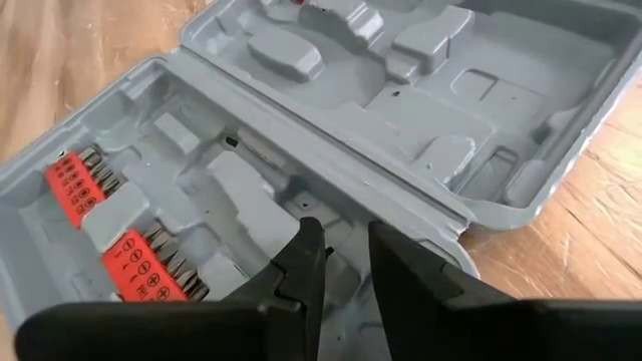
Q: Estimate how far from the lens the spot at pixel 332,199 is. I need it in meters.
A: 0.125 m
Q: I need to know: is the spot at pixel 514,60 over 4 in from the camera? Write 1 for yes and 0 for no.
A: 1
